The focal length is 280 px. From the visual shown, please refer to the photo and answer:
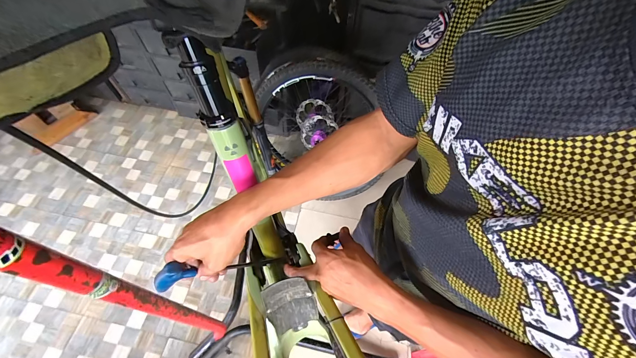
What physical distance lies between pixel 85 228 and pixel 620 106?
1.87 meters

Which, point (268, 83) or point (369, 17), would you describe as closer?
point (369, 17)

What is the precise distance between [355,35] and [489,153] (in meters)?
1.06

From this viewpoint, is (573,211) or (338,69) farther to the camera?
(338,69)

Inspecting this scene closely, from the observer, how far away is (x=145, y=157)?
1.68 meters

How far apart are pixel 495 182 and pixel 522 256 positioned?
5.9 centimetres

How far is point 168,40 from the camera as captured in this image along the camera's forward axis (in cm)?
26.0

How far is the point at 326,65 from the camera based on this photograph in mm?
1148

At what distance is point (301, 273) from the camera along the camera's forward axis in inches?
17.11

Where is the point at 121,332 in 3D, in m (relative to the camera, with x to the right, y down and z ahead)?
(-0.846, 0.661, 1.211)

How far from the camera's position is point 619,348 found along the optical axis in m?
0.17

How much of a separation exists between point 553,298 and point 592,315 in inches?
0.86

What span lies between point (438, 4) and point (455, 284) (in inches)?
39.68

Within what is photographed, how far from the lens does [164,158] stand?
1.67 metres

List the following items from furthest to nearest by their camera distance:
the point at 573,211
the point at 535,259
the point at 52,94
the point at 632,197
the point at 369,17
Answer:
1. the point at 369,17
2. the point at 52,94
3. the point at 535,259
4. the point at 573,211
5. the point at 632,197

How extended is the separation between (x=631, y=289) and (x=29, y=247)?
0.51 meters

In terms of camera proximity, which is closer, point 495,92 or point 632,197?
point 632,197

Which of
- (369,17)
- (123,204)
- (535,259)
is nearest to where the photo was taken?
(535,259)

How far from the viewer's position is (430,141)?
0.31 m

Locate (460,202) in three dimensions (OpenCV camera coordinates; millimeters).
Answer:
(148, 25, 294)

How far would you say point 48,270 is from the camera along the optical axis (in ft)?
1.10

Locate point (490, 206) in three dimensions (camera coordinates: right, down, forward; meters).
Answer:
(0.154, 0.024, 0.251)

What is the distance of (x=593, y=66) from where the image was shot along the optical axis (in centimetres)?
16.0
